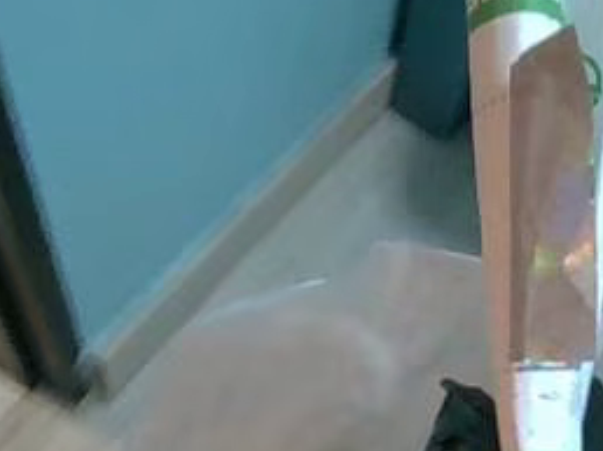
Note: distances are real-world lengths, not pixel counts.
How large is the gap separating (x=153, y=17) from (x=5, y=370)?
342mm

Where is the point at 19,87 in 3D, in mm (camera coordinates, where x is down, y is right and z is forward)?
(-67, -138, 505)

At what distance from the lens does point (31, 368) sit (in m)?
0.738

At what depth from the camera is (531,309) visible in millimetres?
68

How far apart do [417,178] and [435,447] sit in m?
0.861

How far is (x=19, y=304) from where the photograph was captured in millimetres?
657

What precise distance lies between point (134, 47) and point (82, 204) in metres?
0.108

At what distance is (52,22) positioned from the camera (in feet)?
1.623

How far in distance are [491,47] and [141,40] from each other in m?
0.508

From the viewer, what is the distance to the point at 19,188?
55.3cm

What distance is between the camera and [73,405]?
30.52 inches

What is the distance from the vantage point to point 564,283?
2.68 inches

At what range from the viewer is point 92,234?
647mm

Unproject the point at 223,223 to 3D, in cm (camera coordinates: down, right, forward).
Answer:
(0.0, -6.3, 81.2)

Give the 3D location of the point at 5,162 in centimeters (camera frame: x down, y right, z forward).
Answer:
(-3.2, -15.4, 53.1)

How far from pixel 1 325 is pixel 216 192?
19.4 cm

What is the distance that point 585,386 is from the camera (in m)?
0.068
